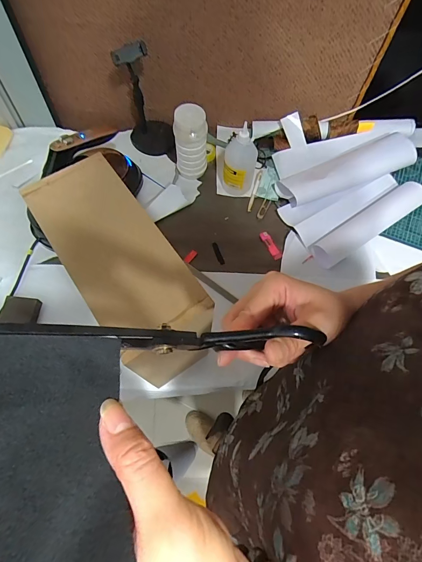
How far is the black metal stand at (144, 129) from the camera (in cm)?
81.0
